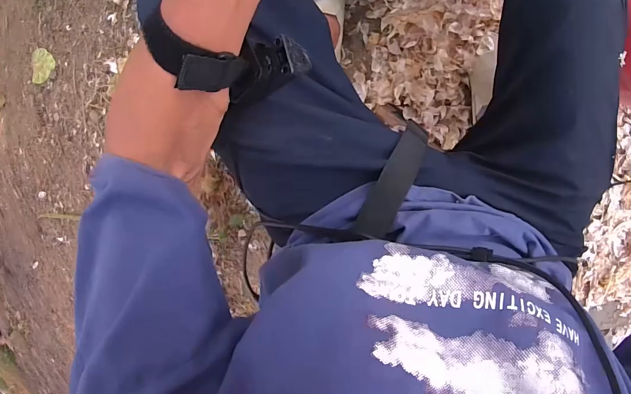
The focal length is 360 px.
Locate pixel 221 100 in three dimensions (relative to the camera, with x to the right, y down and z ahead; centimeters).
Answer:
(-6.6, -6.4, 23.8)

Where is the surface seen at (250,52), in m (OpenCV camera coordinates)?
(-0.046, -0.095, 0.227)

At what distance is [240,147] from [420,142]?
191 millimetres

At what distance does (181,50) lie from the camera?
0.603 feet

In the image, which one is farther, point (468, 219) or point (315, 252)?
point (468, 219)

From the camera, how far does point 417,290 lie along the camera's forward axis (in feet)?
0.775

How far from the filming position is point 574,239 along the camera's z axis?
33.6cm

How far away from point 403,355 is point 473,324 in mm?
56

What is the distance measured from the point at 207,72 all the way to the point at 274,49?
6.2 centimetres

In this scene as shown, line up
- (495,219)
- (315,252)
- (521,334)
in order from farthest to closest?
(495,219) → (315,252) → (521,334)

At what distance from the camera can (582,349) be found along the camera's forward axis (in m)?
0.194

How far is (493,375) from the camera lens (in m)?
0.188

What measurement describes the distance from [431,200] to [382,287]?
0.469 ft

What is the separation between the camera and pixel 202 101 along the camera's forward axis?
221 mm

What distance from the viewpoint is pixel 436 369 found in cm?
19.1

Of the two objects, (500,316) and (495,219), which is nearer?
(500,316)

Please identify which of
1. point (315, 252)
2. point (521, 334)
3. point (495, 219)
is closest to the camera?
point (521, 334)

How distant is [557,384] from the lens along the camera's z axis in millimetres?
156

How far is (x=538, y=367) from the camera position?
16.9 centimetres

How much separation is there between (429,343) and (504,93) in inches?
10.66

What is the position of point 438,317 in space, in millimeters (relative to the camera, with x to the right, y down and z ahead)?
(78, 82, 222)

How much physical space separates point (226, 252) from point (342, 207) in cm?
71.4
